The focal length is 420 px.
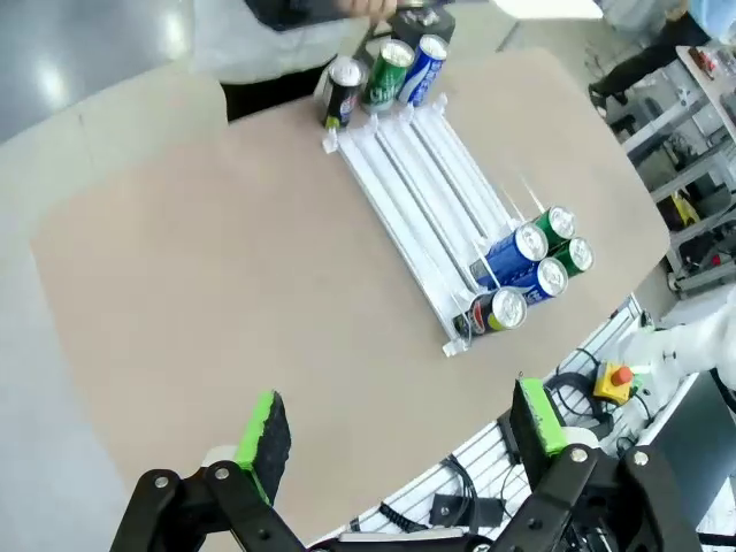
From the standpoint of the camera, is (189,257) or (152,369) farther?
(189,257)

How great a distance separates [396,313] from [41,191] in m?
1.55

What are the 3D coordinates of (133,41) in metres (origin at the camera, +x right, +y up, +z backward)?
(-1.113, 1.139, -1.539)

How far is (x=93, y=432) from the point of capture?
1150mm

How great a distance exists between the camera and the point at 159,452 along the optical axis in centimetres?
46.5

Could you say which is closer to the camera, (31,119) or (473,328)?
(473,328)

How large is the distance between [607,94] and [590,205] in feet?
6.80

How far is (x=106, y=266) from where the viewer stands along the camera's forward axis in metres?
0.50

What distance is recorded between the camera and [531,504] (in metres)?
0.08

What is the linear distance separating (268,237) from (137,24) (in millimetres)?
1857

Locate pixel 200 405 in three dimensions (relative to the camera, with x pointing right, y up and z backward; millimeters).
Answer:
(-216, -162, -496)

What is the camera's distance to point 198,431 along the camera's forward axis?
1.595 feet

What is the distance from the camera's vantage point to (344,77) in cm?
54.8

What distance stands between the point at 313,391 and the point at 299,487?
13.2 cm

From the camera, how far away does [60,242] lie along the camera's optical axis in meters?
0.49

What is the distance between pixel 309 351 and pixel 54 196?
1433mm

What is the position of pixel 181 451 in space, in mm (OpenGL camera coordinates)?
(-241, -222, -473)

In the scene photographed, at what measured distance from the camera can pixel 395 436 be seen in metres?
0.55

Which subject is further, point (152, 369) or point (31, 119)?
point (31, 119)

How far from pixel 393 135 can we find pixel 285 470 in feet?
1.78

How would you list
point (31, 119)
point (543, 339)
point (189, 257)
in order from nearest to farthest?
point (189, 257), point (543, 339), point (31, 119)

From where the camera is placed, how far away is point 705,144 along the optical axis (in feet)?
8.66

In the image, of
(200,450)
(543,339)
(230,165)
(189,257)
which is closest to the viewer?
(200,450)
